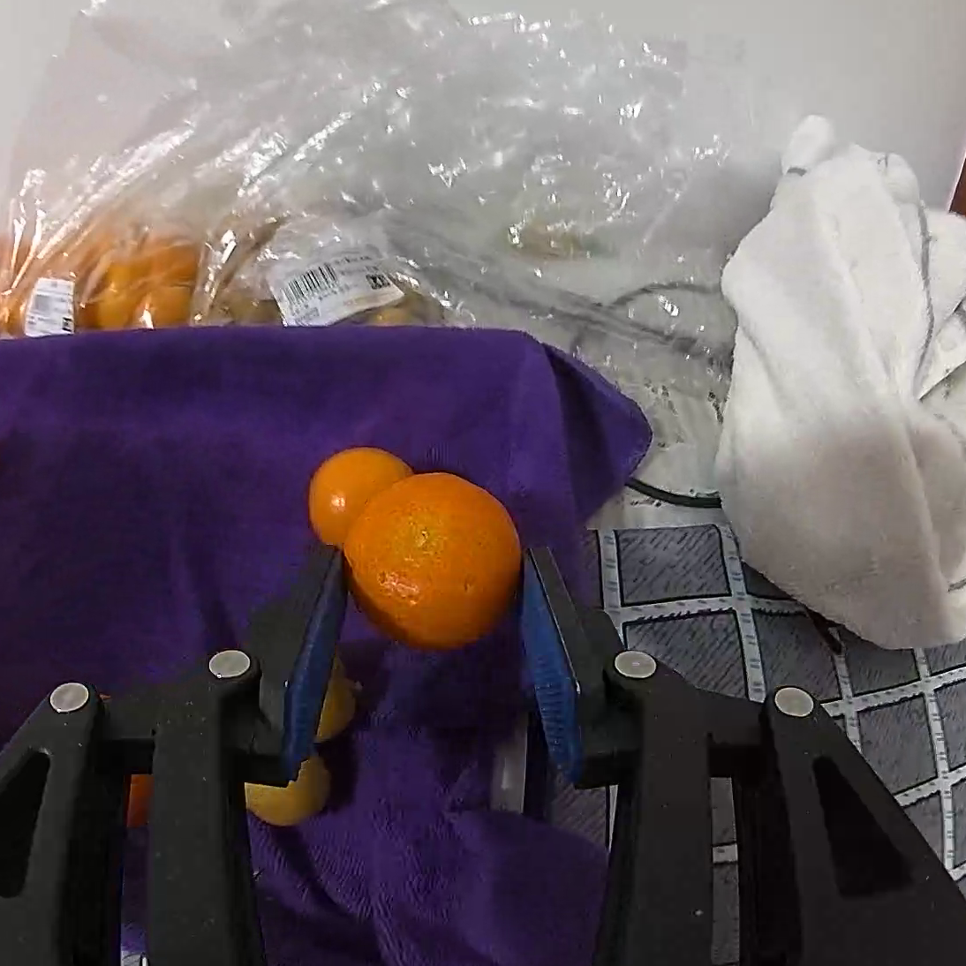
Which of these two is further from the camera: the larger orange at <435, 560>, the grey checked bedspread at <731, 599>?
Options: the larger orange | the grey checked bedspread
the grey checked bedspread

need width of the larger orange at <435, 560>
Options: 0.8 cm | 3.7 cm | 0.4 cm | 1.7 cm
3.7 cm

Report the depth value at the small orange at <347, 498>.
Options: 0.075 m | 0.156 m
0.156 m

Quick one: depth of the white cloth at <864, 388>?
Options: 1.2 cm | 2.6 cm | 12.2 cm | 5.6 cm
12.2 cm

